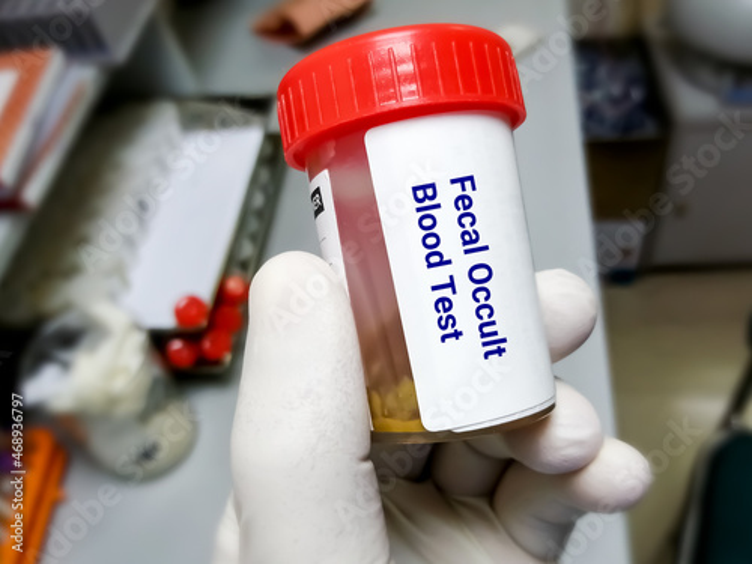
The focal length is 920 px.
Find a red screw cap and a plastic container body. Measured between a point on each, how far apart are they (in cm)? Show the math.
Red screw cap: pixel (394, 81), depth ~ 15.9 cm
Plastic container body: pixel (426, 223), depth ~ 16.0 cm
Offset in the image plane ~ 2.5 cm
Depth offset = 16.0 - 15.9 = 0.1 cm
Distance = sqrt(offset in the image plane**2 + depth offset**2) = sqrt(2.5**2 + 0.1**2) = 2.5 cm
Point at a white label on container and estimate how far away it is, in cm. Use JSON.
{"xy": [462, 269], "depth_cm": 16.1}
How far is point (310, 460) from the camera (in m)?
0.17
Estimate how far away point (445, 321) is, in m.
0.16
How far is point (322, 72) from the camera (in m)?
0.17
